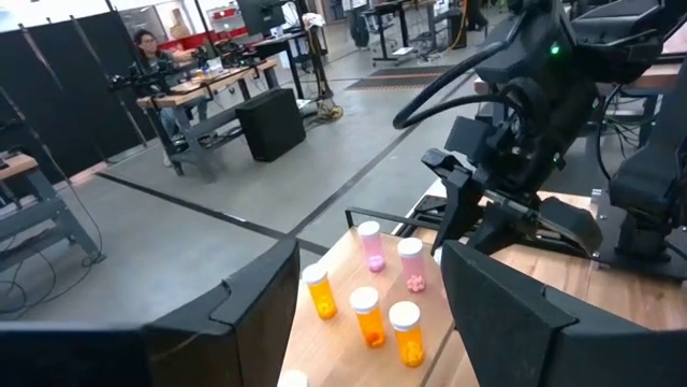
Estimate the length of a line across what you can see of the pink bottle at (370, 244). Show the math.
Real span ≈ 6.6 cm
Edges: (367, 221), (375, 272)
Apparent span = sqrt((375 - 367)^2 + (272 - 221)^2) = 52 px
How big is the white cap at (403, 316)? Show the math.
Real span ≈ 2.5 cm
Edges: (389, 316), (419, 316)
Apparent span = 419 - 389 = 30 px
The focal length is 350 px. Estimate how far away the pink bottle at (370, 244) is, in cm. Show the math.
Depth = focal length * real span / apparent span = 350 * 6.6 / 52 = 44.4 cm
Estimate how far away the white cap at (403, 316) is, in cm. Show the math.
Depth = focal length * real span / apparent span = 350 * 2.5 / 30 = 29.2 cm
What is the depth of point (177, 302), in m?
1.963
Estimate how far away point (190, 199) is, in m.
3.082
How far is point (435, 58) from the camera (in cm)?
523.9
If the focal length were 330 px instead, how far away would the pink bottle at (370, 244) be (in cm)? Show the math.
Depth = focal length * real span / apparent span = 330 * 6.6 / 52 = 41.9 cm
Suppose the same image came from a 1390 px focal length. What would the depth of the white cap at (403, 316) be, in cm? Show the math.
Depth = focal length * real span / apparent span = 1390 * 2.5 / 30 = 115.8 cm
